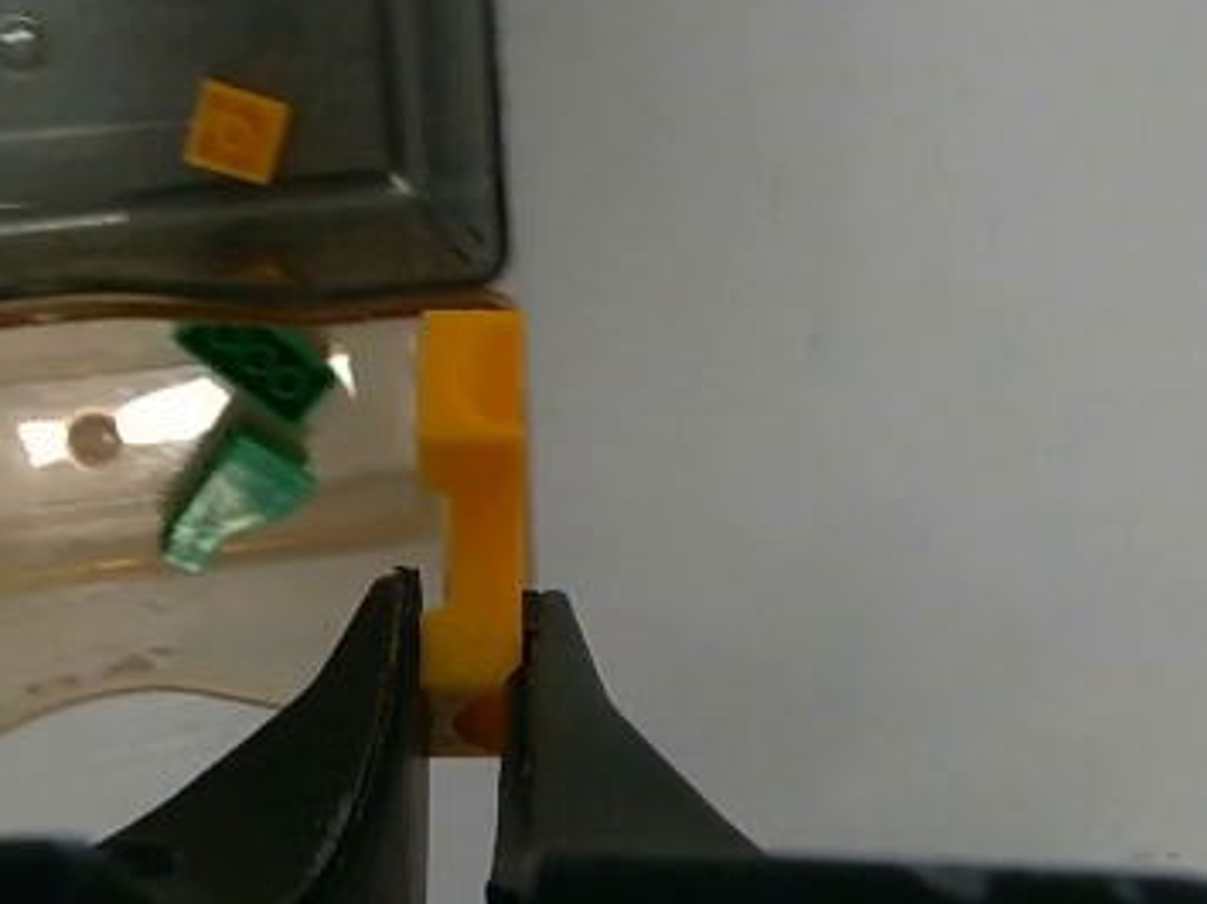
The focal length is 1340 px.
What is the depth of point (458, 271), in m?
0.23
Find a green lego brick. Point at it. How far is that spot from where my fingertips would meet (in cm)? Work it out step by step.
Where the fingertips would meet: pixel (481, 611), depth ≈ 14.9 cm
Green lego brick: pixel (254, 479), depth ≈ 27.8 cm
Ahead = object depth - fingertip depth = 27.8 - 14.9 = 12.9 cm
Right of the fingertips ≈ -5.2 cm
Down from the fingertips ≈ -1.2 cm
Total distance = sqrt(ahead^2 + right^2 + down^2) = sqrt(12.9^2 + (-5.2)^2 + (-1.2)^2) = 14.0 cm
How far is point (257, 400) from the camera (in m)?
0.28
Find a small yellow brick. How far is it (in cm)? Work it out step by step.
Position in the image: (240, 127)
Edges: (192, 120), (280, 146)
Apparent span = sqrt((280 - 192)^2 + (146 - 120)^2) = 92 px
True span ≈ 1.7 cm
Distance = focal length * true span / apparent span = 1340 * 1.7 / 92 = 24.8 cm
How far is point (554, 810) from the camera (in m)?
0.09
